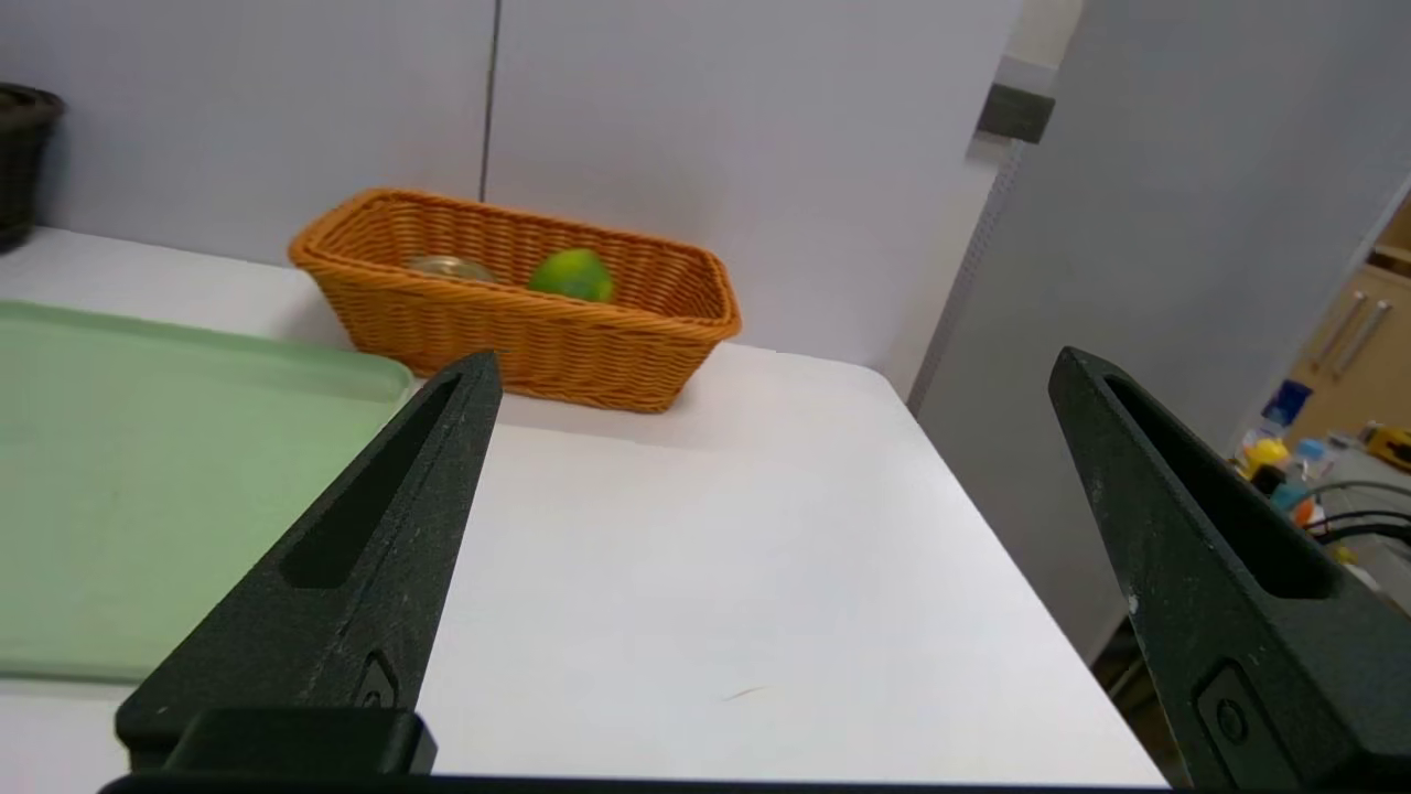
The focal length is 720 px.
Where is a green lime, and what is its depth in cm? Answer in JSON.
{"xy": [570, 274], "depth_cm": 53.7}
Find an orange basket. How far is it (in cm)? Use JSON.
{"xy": [595, 354], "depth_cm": 48.5}
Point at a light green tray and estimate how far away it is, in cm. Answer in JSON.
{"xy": [183, 431], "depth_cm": 38.3}
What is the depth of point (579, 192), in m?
0.607
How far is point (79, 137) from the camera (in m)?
0.551
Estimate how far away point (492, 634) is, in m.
0.318
